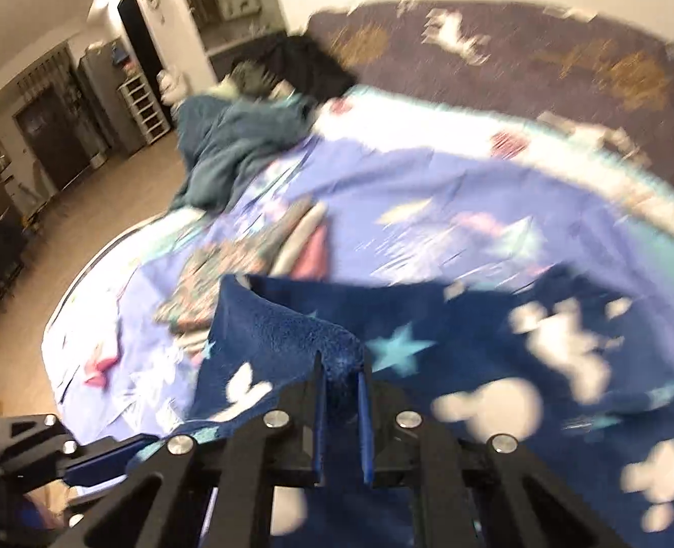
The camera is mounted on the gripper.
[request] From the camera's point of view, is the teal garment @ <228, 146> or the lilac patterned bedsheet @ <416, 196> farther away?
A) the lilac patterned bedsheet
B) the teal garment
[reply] B)
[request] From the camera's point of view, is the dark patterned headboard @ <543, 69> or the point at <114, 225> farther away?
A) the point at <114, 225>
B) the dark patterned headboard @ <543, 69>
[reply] A)
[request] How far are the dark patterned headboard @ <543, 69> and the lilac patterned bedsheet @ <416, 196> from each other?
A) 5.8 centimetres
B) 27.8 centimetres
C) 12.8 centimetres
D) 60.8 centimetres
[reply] D)
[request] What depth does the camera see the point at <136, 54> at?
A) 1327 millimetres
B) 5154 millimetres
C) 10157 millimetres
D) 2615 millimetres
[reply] D)
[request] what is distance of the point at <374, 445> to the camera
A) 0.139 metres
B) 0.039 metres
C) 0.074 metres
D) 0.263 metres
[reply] C)
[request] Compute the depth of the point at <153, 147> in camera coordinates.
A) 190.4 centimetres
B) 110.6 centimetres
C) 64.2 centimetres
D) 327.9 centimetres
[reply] D)
